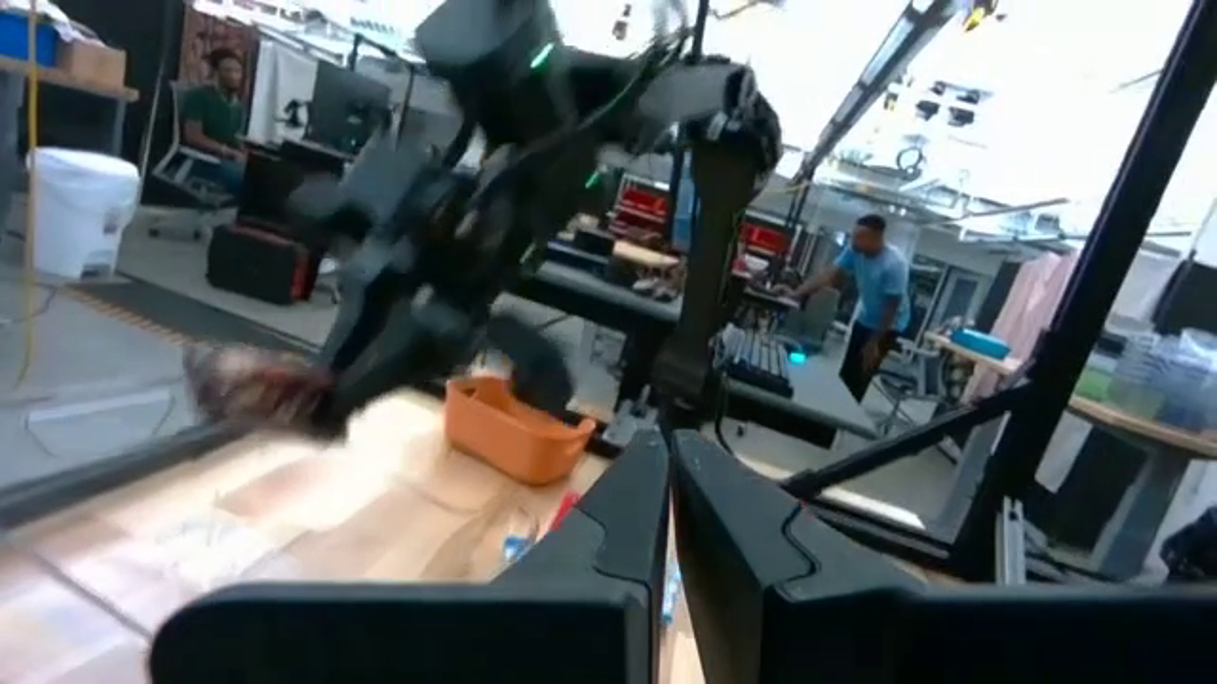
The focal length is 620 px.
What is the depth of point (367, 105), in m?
4.269
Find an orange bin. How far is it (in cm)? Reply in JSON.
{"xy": [497, 428], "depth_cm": 61.8}
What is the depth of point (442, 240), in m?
0.302
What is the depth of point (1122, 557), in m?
2.109
